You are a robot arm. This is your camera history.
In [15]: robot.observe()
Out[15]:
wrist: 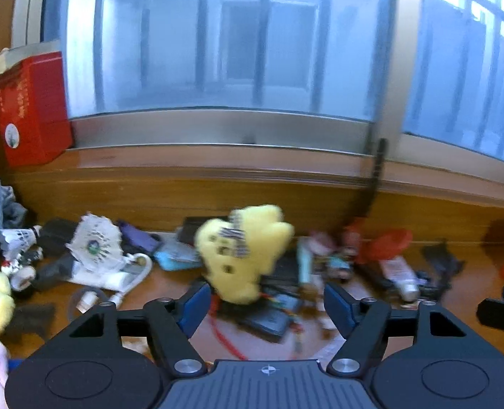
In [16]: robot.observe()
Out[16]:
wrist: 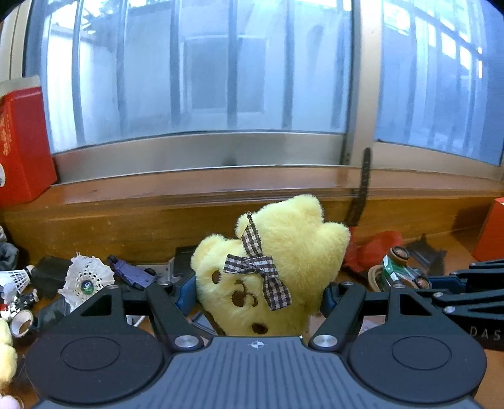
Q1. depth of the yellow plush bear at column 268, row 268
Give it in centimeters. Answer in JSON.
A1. {"value_cm": 10.5}

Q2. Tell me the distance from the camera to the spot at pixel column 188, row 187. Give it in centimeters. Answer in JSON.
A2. {"value_cm": 29.2}

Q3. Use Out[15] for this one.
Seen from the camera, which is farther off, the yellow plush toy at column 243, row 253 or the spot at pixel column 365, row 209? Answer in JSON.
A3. {"value": "spot at pixel column 365, row 209"}

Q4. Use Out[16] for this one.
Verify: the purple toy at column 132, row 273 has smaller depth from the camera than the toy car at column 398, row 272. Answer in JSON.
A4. {"value": false}

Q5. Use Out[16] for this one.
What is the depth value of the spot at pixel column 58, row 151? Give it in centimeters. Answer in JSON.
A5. {"value_cm": 32.6}

